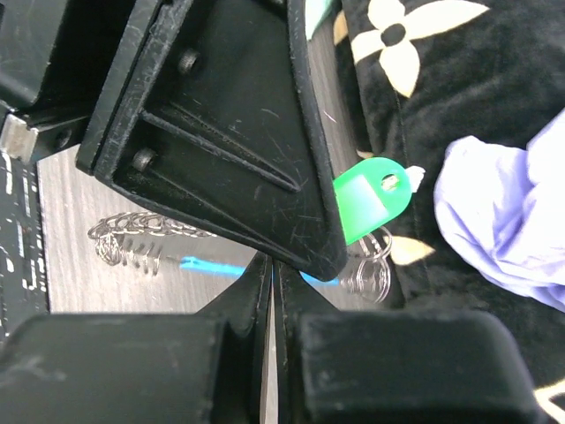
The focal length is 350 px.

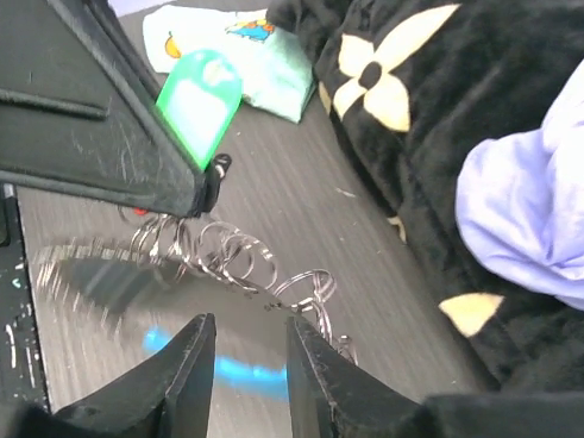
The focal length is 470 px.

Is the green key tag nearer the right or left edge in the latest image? left
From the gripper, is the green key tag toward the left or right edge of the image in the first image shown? right
